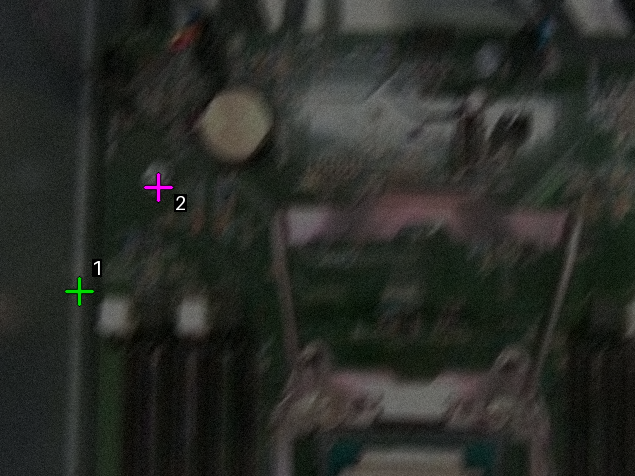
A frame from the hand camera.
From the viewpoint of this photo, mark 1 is 166mm away.
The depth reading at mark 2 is 173mm.
